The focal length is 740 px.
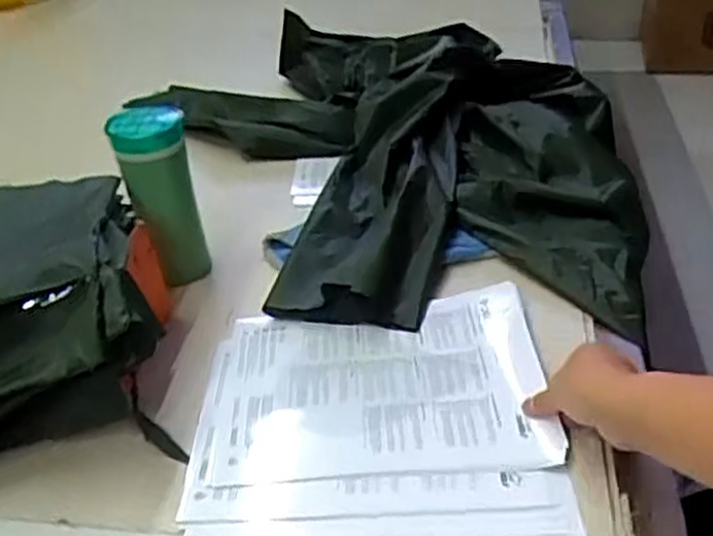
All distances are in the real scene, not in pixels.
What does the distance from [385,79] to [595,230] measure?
380 mm

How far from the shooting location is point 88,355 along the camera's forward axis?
22.03 inches

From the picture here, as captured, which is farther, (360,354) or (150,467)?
(360,354)

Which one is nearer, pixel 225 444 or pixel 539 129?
pixel 225 444

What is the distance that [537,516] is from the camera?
1.826ft

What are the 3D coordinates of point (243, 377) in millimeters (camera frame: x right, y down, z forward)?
(-105, 102, 693)

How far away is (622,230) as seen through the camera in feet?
2.863

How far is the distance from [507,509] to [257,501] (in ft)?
0.634

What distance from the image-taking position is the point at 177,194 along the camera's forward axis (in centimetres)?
76.9

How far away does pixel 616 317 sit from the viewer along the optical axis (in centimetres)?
74.8

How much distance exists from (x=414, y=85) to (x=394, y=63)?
72 millimetres

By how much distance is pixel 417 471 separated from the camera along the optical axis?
597 millimetres

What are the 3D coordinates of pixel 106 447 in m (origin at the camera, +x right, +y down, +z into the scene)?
(-0.214, 0.154, 0.638)

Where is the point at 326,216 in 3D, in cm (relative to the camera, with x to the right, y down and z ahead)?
(-3.5, -5.9, 85.5)

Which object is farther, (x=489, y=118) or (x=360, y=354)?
(x=489, y=118)

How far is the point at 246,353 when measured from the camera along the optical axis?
721mm

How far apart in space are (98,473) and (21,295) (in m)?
0.162

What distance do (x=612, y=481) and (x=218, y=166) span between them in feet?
2.193

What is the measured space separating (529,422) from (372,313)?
0.194m

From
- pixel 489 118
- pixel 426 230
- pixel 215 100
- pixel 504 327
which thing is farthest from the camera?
pixel 215 100

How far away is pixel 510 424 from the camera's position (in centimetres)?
63.0

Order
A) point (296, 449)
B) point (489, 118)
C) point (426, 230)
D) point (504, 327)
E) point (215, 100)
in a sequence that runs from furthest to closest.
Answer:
1. point (215, 100)
2. point (489, 118)
3. point (426, 230)
4. point (504, 327)
5. point (296, 449)

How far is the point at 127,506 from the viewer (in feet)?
1.940
